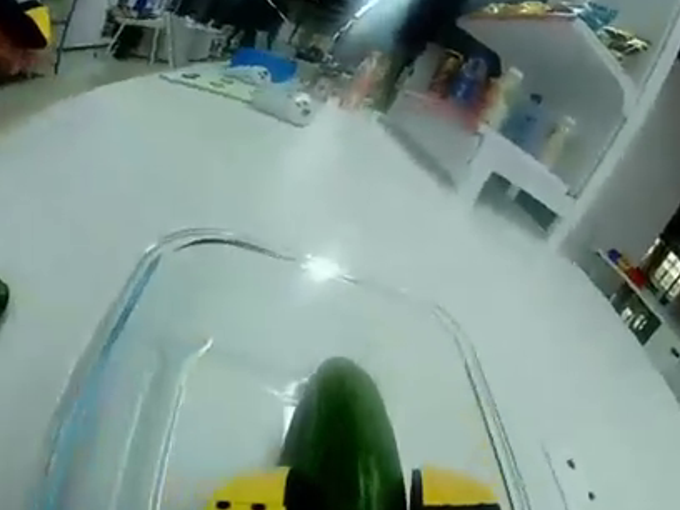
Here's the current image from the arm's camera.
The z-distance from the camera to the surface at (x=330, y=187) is 16.9in.
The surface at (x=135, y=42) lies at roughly 137.3in from the camera.
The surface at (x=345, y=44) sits 219.5in from the camera.
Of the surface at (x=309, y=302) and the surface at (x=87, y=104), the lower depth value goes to the surface at (x=309, y=302).
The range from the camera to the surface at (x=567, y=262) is 32.0in.
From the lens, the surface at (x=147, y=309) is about 6.6in away.
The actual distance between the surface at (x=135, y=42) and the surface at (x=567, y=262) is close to 205.0in.
